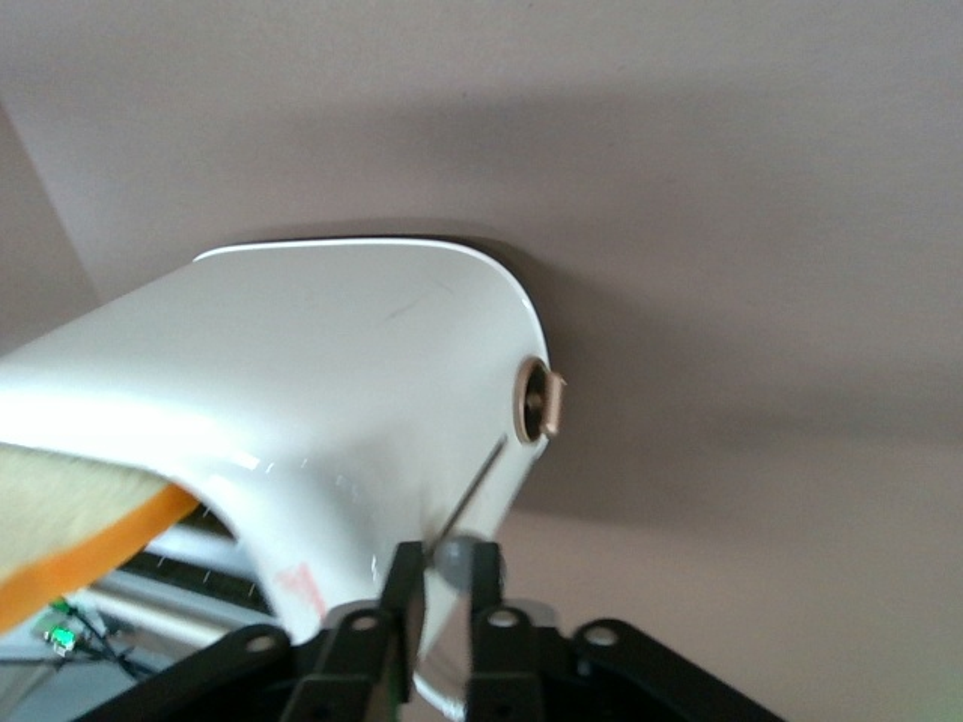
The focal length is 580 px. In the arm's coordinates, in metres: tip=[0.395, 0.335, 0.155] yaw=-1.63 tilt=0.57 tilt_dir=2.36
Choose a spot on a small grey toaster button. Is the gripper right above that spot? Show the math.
Small grey toaster button: at (459, 552)
Where the gripper would land: (592, 319)
Offset right in the picture ≈ -0.004 m
Offset up in the picture ≈ -0.012 m
Picture right, in the arm's axes = (cos(yaw), sin(yaw)) = (cos(-1.63), sin(-1.63)) = (-0.059, -0.998)
Picture up, in the arm's axes = (-sin(yaw), cos(yaw)) = (0.998, -0.059)
Move = offset right * picture right + offset up * picture up = -0.004 * (-0.059, -0.998) + (-0.012) * (0.998, -0.059) = (-0.012, 0.005) m
New position = tip + move = (0.395, 0.335) + (-0.012, 0.005) = (0.383, 0.340) m
Distance to move = sqrt((-0.012)^2 + 0.005^2) = 0.013 m
Lined up (within 0.02 m)? 0.013 < 0.02, so yes
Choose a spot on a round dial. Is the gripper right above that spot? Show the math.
Round dial: at (537, 408)
Where the gripper would land: (592, 319)
Offset right in the picture ≈ -0.012 m
Offset up in the picture ≈ -0.025 m
Picture right, in the arm's axes = (cos(yaw), sin(yaw)) = (cos(-1.63), sin(-1.63)) = (-0.059, -0.998)
Picture up, in the arm's axes = (-sin(yaw), cos(yaw)) = (0.998, -0.059)
Move = offset right * picture right + offset up * picture up = -0.012 * (-0.059, -0.998) + (-0.025) * (0.998, -0.059) = (-0.024, 0.013) m
New position = tip + move = (0.395, 0.335) + (-0.024, 0.013) = (0.371, 0.348) m
Distance to move = sqrt((-0.024)^2 + 0.013^2) = 0.027 m
Lined up (within 0.02 m)? 0.027 >= 0.02, so no
